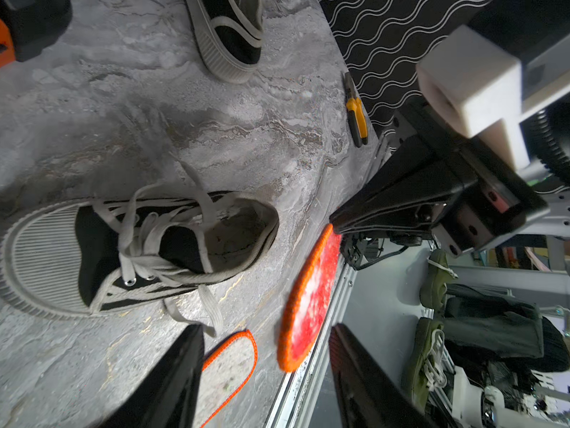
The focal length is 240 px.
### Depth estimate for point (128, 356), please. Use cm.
I'd estimate 22.4 cm.

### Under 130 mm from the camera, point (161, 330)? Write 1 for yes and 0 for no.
0

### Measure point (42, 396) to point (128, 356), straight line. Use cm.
My estimate is 6.0 cm.

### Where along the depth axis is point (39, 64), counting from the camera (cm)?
18.4 cm, roughly.

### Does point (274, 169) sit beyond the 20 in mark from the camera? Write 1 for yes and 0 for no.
0

